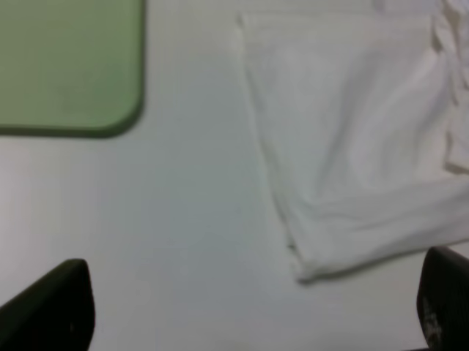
Query: which way does the green tray at (72, 53) need to move to get to the white fabric at (396, 191)? left or right?
Result: right
Query: Up or down in the image: which way must the green tray at (72, 53) move to reach the white fabric at (396, 191)?
Result: down
